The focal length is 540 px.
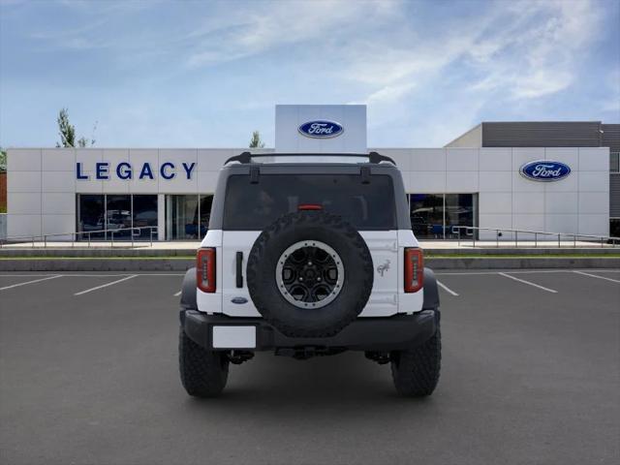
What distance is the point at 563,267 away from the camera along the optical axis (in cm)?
1720

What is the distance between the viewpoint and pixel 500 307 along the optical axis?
32.0 ft

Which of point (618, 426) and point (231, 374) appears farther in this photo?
point (231, 374)

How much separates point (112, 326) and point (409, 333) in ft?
17.8

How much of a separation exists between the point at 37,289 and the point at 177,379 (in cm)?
878

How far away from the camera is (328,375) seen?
5496 mm

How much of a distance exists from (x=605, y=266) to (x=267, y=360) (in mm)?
15006

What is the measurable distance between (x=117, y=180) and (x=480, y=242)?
729 inches

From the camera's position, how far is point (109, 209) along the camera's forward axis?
1127 inches

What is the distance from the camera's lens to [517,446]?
373 cm

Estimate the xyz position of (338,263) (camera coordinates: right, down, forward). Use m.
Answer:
(0.20, 0.22, 3.85)

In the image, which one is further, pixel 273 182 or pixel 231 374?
pixel 231 374

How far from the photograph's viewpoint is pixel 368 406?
179 inches

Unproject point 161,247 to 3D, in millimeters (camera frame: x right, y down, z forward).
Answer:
(-6165, 623, 22594)

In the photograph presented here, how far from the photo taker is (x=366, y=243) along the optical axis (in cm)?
409

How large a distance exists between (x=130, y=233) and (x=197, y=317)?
85.6 ft

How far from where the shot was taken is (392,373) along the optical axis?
194 inches

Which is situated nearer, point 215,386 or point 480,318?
point 215,386

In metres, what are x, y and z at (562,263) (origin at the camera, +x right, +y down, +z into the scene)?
(8.00, 0.97, 17.27)

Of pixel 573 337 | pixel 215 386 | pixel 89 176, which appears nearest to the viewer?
pixel 215 386

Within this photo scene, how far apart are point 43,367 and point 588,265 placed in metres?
16.4

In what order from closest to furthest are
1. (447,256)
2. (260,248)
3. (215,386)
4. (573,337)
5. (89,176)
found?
(260,248), (215,386), (573,337), (447,256), (89,176)

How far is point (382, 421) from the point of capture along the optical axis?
4.18 meters
